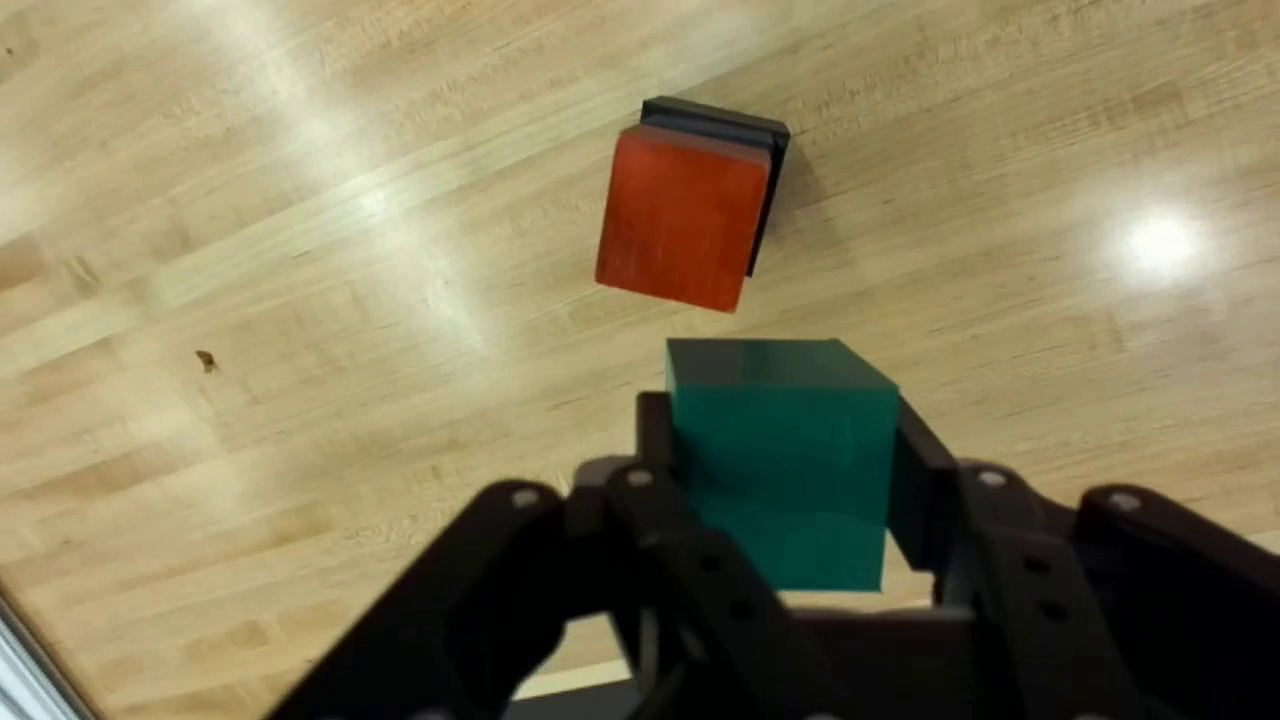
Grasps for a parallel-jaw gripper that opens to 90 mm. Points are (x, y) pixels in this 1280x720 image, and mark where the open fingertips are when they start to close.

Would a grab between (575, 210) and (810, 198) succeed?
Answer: Yes

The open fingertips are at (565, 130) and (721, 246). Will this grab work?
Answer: No

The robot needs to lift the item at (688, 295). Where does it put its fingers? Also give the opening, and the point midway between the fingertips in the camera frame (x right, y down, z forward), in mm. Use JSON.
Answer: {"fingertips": [[592, 188], [786, 232]], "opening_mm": 71, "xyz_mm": [17, -54, 263]}

